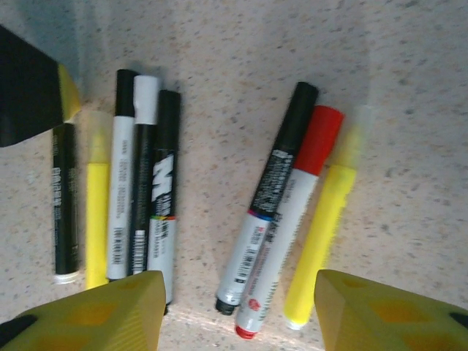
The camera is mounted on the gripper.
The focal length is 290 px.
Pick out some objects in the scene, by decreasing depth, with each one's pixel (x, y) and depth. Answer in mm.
yellow highlighter: [99, 123]; 198 mm
black capped marker: [63, 167]; 198 mm
black capped marker: [121, 170]; 187 mm
black marker white cap: [146, 88]; 182 mm
black capped marker: [162, 225]; 180 mm
black capped marker: [270, 186]; 166 mm
yellow highlighter: [340, 179]; 158 mm
red capped marker: [325, 124]; 158 mm

